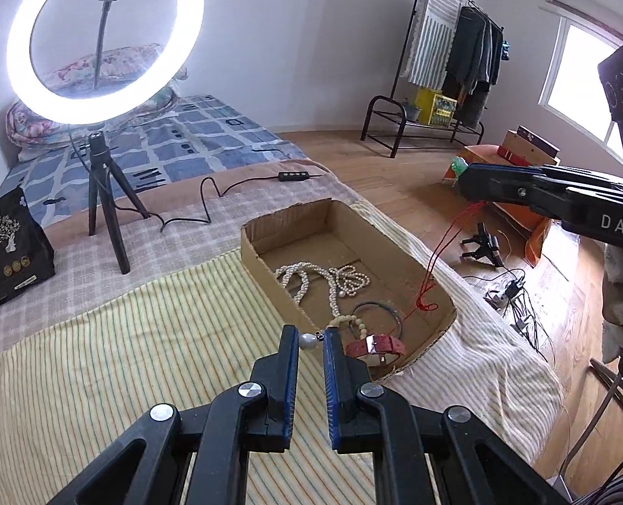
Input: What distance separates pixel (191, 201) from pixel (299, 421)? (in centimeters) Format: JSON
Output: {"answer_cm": 41}
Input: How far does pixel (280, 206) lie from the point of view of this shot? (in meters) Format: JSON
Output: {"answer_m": 0.51}
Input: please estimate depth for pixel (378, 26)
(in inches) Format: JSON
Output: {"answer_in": 61}
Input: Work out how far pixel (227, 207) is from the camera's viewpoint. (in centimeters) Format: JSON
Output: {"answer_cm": 49}
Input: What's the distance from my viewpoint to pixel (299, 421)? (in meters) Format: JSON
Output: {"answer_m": 0.24}
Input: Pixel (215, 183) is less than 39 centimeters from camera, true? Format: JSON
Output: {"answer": false}
